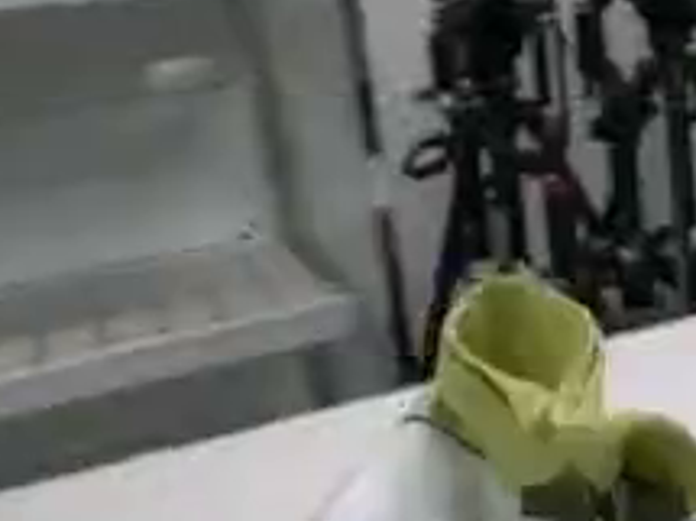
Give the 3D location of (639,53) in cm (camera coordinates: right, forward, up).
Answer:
(39.1, 138.7, 27.8)

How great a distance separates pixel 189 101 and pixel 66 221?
21.0cm

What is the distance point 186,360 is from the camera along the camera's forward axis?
1.084 meters

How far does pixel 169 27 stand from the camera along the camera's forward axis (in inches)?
54.54

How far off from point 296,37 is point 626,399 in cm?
69.9

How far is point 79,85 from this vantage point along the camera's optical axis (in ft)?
4.497

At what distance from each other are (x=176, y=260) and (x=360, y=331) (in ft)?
1.190

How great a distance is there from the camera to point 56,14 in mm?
1353

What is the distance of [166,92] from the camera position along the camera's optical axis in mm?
1396

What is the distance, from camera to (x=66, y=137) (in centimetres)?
137.7

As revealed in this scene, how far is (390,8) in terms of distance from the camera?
1.599 metres

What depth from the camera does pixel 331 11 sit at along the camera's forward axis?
3.288 ft

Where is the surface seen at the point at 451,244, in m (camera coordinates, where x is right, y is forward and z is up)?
(0.139, 1.394, 0.021)

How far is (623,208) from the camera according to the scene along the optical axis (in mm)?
1314

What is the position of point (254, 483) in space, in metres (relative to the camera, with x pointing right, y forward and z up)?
(-0.044, 0.557, -0.112)

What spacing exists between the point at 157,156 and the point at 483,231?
1.392ft
